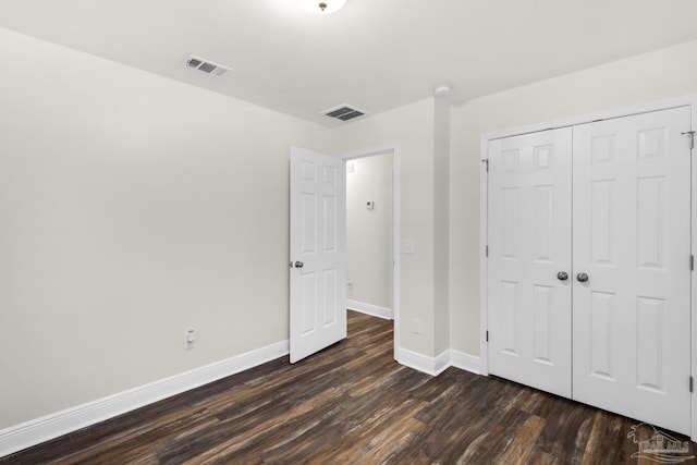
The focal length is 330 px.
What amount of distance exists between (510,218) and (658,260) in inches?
38.1

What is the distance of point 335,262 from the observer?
375 centimetres

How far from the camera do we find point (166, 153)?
260 centimetres

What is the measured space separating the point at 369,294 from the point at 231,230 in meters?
2.60

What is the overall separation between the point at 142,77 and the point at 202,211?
107cm

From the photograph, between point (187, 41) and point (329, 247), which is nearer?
point (187, 41)

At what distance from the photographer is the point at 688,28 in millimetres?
1965

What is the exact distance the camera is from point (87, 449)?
202cm

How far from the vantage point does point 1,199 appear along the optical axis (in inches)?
77.3

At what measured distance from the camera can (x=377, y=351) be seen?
140 inches

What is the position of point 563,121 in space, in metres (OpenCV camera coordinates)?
(1.64, -0.85, 2.54)

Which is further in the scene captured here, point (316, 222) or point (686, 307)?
point (316, 222)

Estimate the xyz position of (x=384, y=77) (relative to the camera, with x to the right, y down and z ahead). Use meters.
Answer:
(0.28, -1.21, 2.60)

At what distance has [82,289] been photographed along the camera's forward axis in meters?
2.24

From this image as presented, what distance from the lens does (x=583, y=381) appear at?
8.13ft

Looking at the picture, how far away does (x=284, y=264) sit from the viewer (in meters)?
3.44

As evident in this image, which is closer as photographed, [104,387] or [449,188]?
[104,387]

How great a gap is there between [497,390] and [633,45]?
2624mm

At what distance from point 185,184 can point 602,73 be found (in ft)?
10.7

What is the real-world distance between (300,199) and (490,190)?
178 cm

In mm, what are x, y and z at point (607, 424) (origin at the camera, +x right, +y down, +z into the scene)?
(1739, 1288, 2240)
